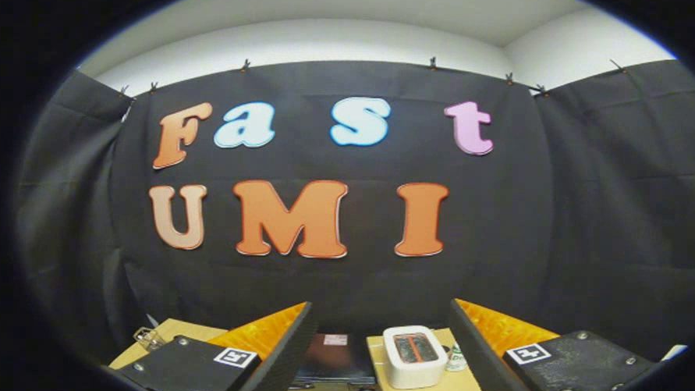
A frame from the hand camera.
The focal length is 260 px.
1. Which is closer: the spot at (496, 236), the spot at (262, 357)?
spot at (262, 357)
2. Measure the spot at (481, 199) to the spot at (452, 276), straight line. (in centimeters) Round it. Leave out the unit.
35
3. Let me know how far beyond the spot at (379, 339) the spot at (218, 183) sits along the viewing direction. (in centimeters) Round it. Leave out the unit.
19
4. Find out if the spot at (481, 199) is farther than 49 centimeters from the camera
yes
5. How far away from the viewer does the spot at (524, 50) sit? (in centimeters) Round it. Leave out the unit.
123
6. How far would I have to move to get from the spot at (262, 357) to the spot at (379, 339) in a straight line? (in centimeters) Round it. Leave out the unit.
75
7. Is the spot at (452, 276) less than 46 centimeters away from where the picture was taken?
no
